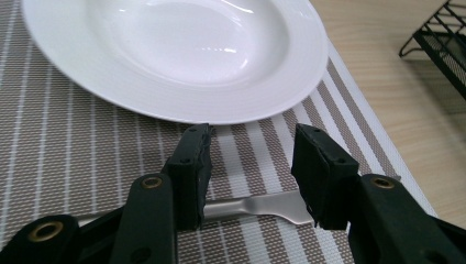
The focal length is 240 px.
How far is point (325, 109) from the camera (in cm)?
20.3
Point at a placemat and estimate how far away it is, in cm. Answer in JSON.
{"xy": [79, 145], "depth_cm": 13.8}
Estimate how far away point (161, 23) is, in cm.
19.9
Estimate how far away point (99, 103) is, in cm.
15.4
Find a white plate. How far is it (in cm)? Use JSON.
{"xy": [215, 62], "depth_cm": 19.2}
